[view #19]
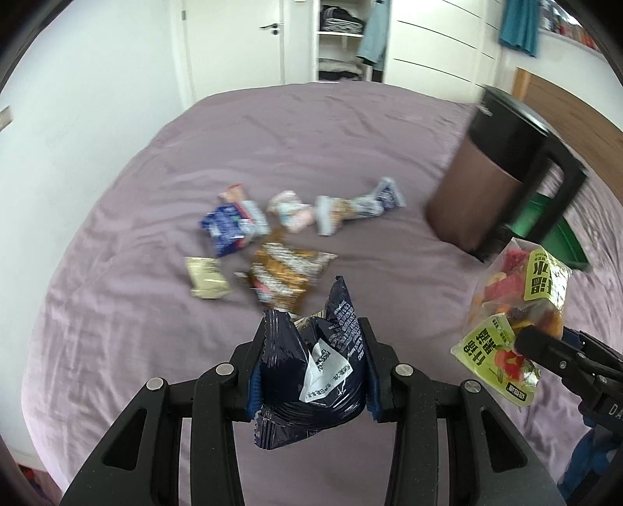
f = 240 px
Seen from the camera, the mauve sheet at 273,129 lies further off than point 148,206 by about 7 in.
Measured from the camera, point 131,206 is 13 in away.
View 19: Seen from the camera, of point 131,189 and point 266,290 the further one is point 131,189.
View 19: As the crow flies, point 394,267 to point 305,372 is 8 in.
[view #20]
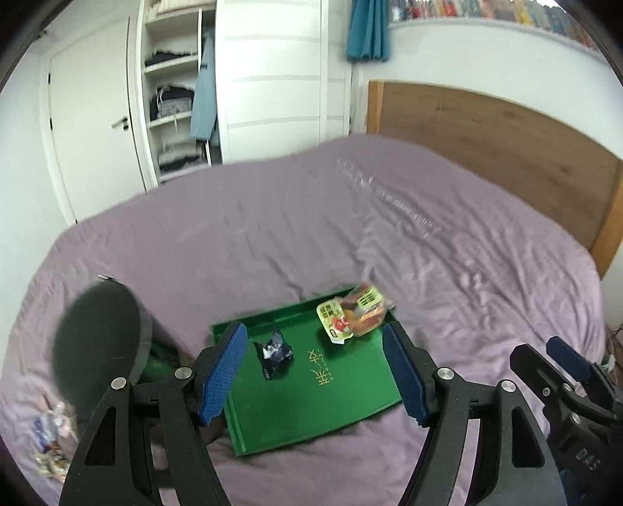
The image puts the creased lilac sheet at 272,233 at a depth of 23 in.
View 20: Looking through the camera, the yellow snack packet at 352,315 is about 14 in away.
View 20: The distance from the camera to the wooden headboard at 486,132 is 28 in.
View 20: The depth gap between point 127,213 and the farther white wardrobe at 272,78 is 16 in.
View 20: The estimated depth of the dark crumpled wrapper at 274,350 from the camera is 13 in.
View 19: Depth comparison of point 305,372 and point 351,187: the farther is point 351,187.
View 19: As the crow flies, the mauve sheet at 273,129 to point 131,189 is 14 in.
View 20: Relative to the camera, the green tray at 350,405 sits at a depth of 12 in.
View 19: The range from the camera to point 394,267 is 10 in.
